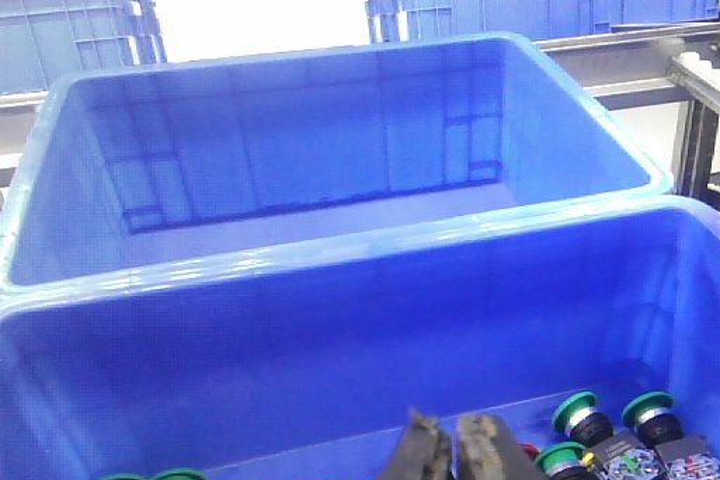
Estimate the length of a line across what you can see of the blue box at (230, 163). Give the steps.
True span ~ 43.1 cm
Endpoints: (10, 191), (610, 116)
Span in pixels = sqrt((610 - 10)**2 + (191 - 116)**2) = 605 px
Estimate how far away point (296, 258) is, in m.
0.399
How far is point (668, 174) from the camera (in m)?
0.467
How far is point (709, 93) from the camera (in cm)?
103.8
